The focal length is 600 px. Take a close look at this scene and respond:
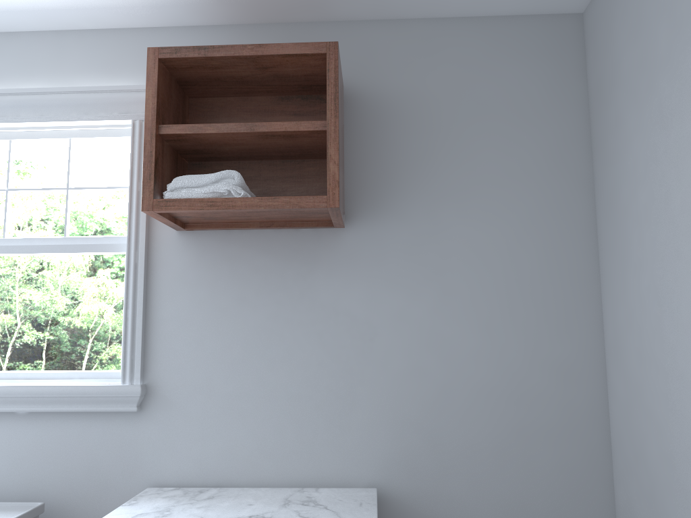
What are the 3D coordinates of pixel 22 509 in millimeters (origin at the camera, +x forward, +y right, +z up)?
(2048, -1105, -858)

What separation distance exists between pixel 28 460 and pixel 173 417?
558 millimetres

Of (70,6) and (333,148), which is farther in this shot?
(70,6)

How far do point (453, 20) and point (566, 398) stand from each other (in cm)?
150

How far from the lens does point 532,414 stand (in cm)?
215

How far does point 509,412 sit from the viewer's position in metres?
2.15

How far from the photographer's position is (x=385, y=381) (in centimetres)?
219

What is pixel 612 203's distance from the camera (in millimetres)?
2083

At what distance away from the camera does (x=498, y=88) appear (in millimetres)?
2316

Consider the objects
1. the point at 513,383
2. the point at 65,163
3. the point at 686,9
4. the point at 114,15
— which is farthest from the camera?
the point at 65,163

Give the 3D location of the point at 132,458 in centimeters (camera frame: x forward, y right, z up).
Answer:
(220, -78, -73)

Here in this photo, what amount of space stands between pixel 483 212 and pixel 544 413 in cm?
76

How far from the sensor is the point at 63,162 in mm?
14611

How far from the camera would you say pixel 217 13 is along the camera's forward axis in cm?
232

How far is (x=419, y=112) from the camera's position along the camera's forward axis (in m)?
2.32

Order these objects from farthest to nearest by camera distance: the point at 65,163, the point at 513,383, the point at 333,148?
the point at 65,163, the point at 513,383, the point at 333,148

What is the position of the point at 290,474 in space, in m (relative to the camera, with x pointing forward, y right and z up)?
(2.16, -0.20, -0.78)

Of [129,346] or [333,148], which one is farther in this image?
[129,346]

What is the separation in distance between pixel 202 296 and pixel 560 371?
1350mm

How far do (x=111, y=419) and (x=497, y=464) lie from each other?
4.65 feet

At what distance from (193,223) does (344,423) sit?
3.06 ft

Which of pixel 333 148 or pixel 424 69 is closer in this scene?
pixel 333 148

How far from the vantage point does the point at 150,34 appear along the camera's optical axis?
7.92 ft
